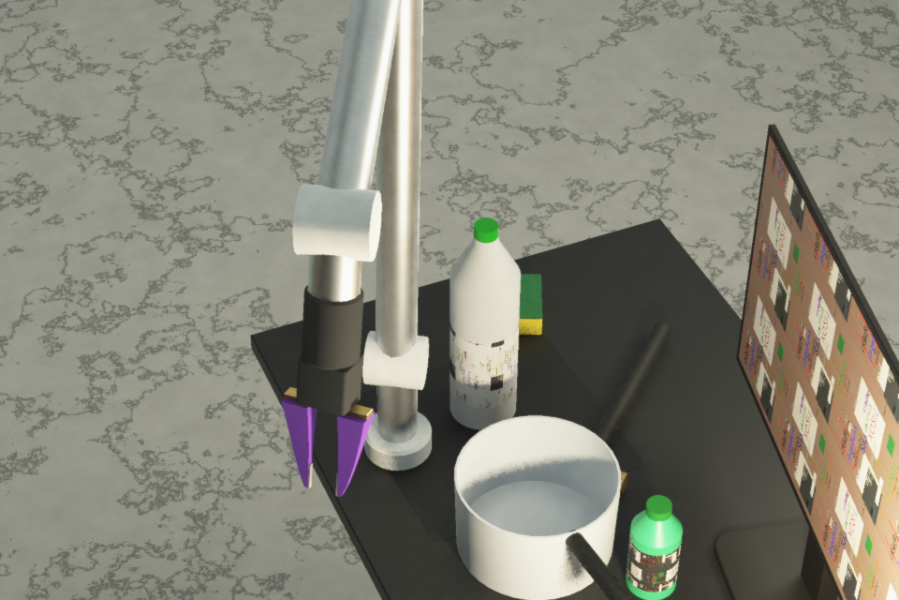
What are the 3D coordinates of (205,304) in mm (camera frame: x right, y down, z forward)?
(-487, 8, 3850)

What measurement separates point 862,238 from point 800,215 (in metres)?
1.924

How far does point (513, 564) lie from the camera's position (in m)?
2.275

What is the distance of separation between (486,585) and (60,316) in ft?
5.680

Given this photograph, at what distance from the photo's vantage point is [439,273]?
392.1 cm

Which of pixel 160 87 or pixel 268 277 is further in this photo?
pixel 160 87

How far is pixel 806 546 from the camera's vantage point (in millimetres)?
2295

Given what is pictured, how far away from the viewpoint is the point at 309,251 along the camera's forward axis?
1.795m

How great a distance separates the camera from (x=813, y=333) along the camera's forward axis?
2144 millimetres

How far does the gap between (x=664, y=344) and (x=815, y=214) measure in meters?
0.572

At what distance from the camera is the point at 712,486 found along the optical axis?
245.3 cm

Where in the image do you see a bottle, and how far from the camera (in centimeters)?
[484,330], 240.7 centimeters

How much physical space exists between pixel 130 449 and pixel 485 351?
4.282 ft

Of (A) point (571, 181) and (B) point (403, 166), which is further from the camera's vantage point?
(A) point (571, 181)

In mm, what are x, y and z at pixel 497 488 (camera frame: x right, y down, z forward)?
(61, 239, 2442)

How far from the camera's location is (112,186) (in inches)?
162.67

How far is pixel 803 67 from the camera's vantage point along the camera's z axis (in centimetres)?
446.2

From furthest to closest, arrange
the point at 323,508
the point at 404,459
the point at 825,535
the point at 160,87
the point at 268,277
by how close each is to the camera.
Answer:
the point at 160,87 → the point at 268,277 → the point at 323,508 → the point at 404,459 → the point at 825,535
